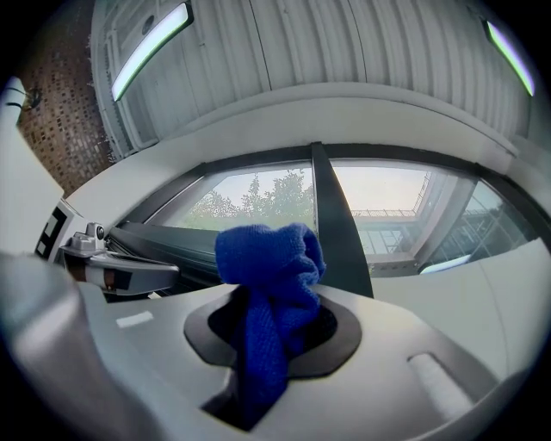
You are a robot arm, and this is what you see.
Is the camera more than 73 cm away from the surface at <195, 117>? yes
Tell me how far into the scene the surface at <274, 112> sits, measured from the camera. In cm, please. 68.3 cm
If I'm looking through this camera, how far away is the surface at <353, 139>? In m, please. 0.675 m
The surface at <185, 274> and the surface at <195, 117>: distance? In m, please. 1.499 m
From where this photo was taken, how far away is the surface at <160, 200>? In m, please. 0.662 m
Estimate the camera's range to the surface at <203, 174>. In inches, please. 39.8 in
